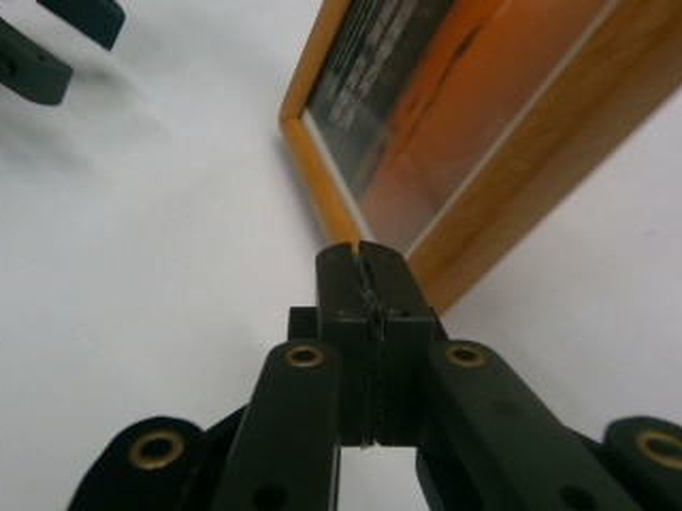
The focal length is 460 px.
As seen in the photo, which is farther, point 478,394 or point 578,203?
point 578,203

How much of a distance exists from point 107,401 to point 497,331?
0.446ft

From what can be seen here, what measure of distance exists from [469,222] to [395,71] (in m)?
0.059

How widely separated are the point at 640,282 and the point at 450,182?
101 mm

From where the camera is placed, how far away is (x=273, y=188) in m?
0.205

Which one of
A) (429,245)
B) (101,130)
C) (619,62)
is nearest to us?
(619,62)

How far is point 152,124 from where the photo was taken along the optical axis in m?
0.228

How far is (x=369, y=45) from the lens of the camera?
164mm

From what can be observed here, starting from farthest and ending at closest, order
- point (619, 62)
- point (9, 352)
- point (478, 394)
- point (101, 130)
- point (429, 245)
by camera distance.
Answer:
1. point (101, 130)
2. point (9, 352)
3. point (429, 245)
4. point (619, 62)
5. point (478, 394)

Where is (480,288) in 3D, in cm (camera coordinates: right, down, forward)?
(5.2, 1.2, 17.6)

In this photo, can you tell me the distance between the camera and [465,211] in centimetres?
12.5

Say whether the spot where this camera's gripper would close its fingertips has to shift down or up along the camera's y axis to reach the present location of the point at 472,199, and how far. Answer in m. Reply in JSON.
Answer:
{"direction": "up", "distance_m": 0.021}

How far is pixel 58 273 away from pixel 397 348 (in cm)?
15.9

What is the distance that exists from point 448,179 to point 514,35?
0.125 ft

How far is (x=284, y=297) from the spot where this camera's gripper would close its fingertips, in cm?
6.7

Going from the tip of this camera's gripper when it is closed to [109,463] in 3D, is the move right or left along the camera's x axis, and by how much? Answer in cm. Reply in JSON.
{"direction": "left", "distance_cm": 2.9}

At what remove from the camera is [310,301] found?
6.84 inches

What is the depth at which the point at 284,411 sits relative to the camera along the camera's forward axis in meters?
0.058

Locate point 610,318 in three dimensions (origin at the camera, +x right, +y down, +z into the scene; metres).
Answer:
(0.096, 0.022, 0.169)

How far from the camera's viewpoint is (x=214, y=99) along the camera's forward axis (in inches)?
9.44

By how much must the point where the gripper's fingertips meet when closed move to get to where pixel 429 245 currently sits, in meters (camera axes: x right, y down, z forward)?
(0.022, -0.009, 0.021)

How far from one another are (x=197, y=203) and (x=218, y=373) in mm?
79

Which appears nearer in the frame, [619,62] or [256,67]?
[619,62]

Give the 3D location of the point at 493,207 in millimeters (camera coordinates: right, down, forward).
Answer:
(39, -13, 123)

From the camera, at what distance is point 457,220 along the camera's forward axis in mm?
127

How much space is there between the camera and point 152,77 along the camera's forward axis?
249mm

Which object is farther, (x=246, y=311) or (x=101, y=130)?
(x=101, y=130)
